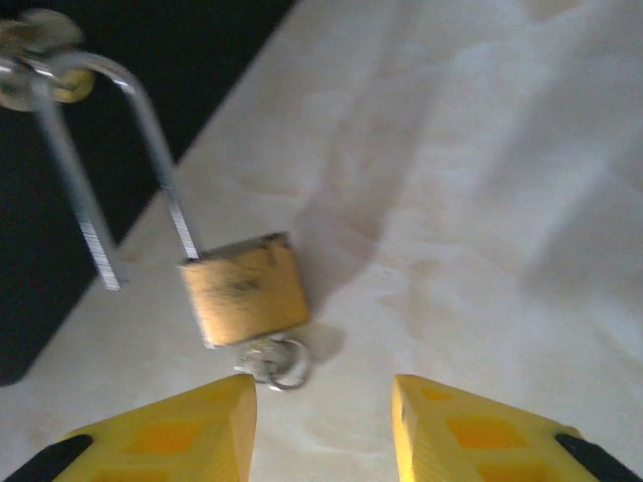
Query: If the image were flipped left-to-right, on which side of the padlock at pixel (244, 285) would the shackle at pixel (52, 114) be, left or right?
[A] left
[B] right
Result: B
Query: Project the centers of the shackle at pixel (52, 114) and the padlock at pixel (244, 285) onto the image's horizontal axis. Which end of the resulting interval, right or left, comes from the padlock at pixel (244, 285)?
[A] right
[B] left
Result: A
